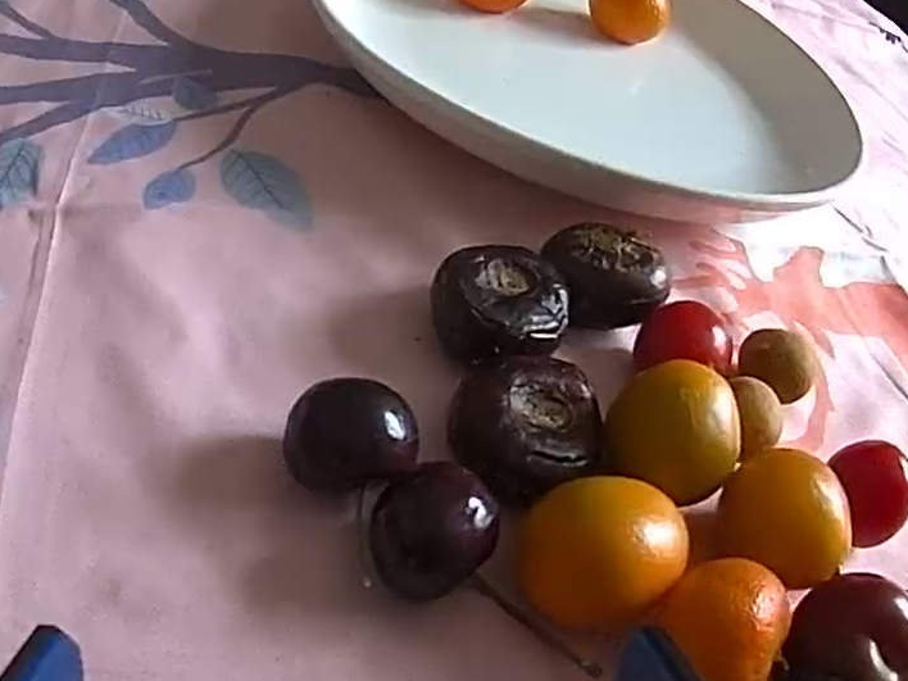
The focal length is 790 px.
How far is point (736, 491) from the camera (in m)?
0.180
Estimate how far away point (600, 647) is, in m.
0.174
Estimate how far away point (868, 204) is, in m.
0.306
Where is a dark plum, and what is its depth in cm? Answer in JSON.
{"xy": [499, 303], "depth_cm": 21.1}
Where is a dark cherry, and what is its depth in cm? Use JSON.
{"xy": [349, 431], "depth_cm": 17.8}
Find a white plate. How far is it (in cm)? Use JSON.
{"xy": [713, 118], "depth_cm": 31.6}
